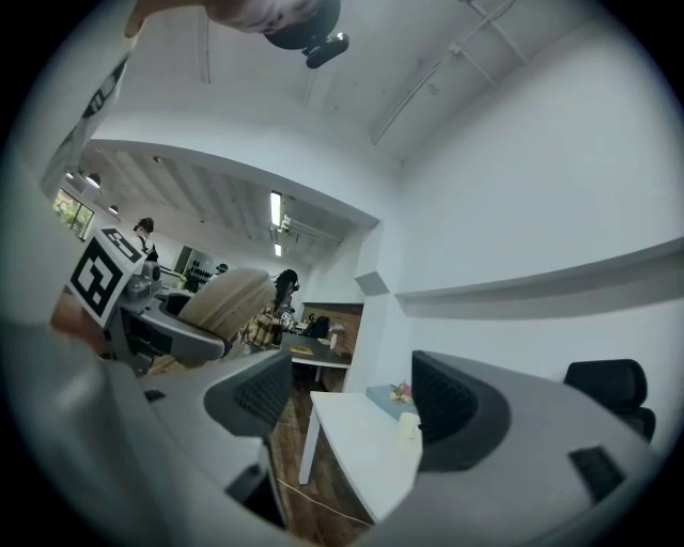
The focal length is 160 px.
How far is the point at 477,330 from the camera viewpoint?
2.257 feet

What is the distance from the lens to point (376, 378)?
3.426ft

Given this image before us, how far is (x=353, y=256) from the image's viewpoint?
2512 mm

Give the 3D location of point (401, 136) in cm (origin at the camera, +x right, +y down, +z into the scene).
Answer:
(60.7, -152.0, 143.2)

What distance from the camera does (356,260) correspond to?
2.328 m

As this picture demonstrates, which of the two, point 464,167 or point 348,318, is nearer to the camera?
point 464,167

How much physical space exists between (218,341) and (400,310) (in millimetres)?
1239

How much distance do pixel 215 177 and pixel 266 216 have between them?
1.645 metres

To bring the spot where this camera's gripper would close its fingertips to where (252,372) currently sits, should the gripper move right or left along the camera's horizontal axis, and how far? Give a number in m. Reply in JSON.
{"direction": "left", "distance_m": 0.034}

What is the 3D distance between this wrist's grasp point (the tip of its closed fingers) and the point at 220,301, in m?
0.143

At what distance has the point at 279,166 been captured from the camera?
1149 millimetres

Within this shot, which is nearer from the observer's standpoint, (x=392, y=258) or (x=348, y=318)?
(x=392, y=258)

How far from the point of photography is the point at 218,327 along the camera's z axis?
0.145 m

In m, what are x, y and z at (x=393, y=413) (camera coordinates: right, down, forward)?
(0.236, 0.717, 0.639)

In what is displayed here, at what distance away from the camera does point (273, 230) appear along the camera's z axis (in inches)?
152.26

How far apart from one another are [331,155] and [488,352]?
192.3cm

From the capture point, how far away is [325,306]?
3515 mm

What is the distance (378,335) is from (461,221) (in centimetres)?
96.6

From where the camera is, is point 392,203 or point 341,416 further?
point 392,203

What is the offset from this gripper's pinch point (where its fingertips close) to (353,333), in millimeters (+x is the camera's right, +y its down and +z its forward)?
(89, 747, 1894)

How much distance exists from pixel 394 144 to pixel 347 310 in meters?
2.300

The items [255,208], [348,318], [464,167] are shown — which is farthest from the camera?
[255,208]

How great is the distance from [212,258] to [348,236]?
5.063 metres

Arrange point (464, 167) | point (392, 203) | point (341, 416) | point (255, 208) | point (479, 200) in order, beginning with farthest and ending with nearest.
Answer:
1. point (255, 208)
2. point (392, 203)
3. point (464, 167)
4. point (479, 200)
5. point (341, 416)

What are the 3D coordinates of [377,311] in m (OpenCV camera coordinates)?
(0.256, 0.326, 1.298)

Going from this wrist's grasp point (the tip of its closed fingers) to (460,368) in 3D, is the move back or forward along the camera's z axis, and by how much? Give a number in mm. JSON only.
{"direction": "back", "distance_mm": 53}

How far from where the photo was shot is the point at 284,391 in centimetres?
7.6
